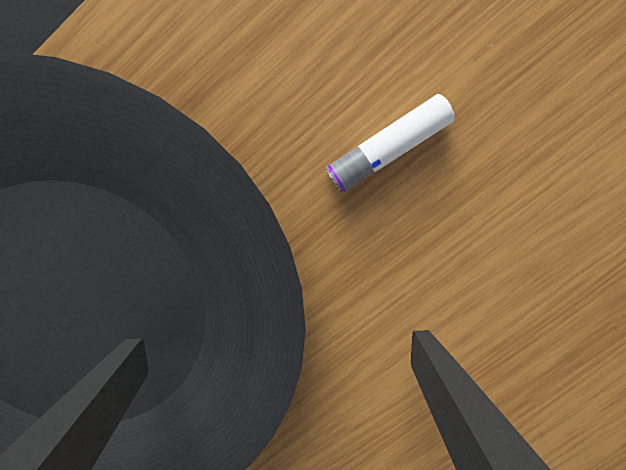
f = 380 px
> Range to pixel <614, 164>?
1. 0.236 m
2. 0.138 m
2
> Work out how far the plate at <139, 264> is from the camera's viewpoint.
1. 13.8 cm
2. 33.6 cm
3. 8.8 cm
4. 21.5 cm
1
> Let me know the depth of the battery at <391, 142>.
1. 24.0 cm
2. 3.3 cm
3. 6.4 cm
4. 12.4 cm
4
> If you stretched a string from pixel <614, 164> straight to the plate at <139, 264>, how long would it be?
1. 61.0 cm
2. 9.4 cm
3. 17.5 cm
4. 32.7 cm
3
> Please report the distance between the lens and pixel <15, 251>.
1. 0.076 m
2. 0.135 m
2
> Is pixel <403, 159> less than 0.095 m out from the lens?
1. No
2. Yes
1
